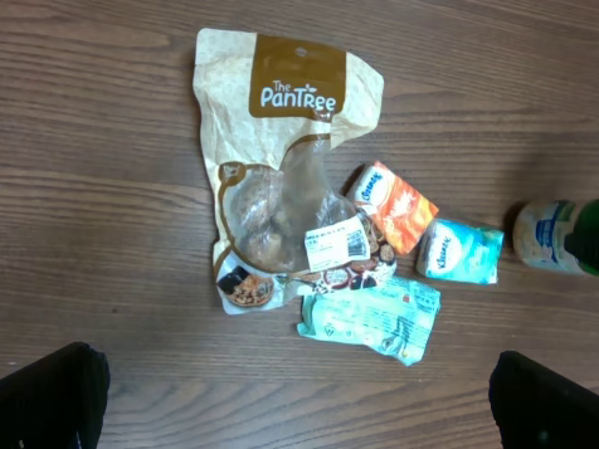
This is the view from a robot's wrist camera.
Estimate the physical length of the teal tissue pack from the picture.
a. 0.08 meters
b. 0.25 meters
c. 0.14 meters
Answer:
a. 0.08 meters
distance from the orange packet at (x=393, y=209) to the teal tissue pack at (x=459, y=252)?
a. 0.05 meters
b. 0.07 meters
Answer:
b. 0.07 meters
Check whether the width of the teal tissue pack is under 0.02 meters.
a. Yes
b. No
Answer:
b. No
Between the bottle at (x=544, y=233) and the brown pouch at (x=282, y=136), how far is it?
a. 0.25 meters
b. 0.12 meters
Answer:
a. 0.25 meters
